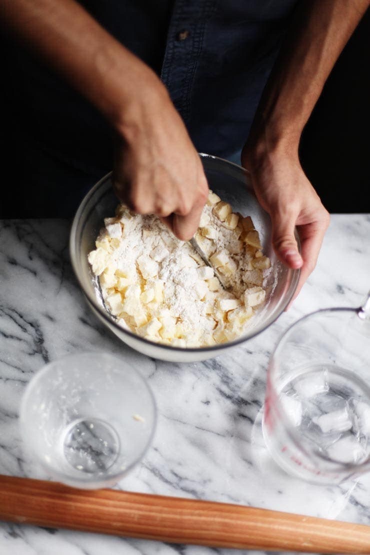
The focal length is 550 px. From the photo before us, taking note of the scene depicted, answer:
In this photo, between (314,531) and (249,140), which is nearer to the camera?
(314,531)

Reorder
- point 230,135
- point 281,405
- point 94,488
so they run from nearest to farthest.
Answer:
1. point 94,488
2. point 281,405
3. point 230,135

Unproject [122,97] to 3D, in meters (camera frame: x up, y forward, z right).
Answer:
(0.24, 0.73, -0.08)

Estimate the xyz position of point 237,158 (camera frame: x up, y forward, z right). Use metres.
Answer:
(0.30, 1.37, 0.13)

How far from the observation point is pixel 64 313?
967 mm

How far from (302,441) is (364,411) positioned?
0.59 feet

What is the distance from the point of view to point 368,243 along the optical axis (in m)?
1.12

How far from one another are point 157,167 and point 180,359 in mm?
300

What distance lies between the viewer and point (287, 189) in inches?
36.7

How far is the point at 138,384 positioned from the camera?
83cm

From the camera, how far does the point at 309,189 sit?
94 cm

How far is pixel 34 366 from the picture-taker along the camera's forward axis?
0.92m

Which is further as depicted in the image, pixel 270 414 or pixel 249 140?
pixel 249 140

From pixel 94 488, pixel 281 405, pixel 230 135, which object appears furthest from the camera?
pixel 230 135

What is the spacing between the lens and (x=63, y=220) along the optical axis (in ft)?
3.50

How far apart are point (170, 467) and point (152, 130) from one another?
51 centimetres

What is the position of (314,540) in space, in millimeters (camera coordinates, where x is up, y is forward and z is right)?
(-383, 797, 189)

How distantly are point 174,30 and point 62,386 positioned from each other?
2.05 feet

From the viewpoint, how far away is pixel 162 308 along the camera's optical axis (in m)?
0.91

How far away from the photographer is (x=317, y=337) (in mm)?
973

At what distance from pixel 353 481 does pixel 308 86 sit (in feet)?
2.25

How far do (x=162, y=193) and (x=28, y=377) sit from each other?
0.39 meters

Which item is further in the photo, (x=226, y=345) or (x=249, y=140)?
(x=249, y=140)
